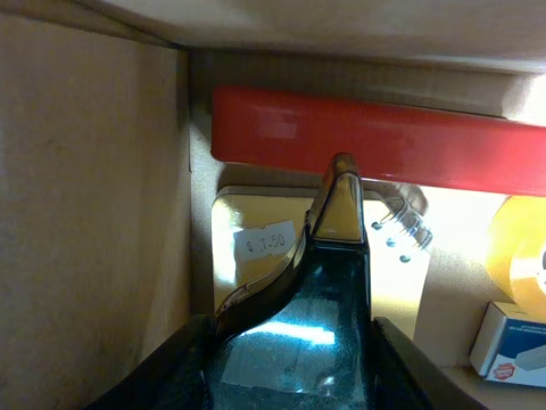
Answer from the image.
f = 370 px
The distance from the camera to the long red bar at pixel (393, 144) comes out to 9.9 centimetres.
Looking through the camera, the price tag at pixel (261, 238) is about 13.2 centimetres away.
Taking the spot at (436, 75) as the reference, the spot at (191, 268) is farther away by 2.1 centimetres.
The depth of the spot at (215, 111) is 10.3 centimetres.
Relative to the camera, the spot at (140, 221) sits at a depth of 8.4 centimetres.
